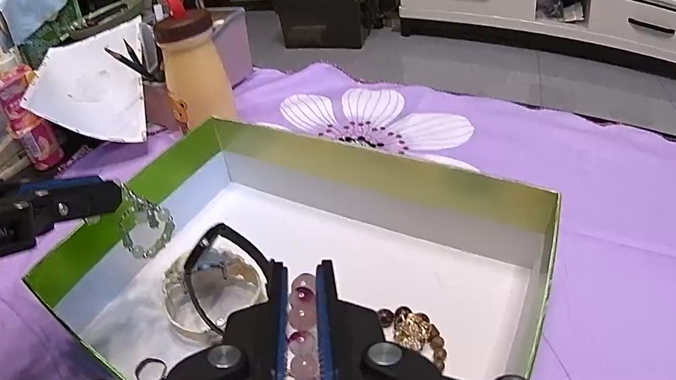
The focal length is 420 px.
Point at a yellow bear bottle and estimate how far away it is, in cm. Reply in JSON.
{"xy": [192, 74], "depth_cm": 40.5}
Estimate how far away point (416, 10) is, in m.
1.68
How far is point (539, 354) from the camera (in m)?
0.21
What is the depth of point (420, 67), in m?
1.54
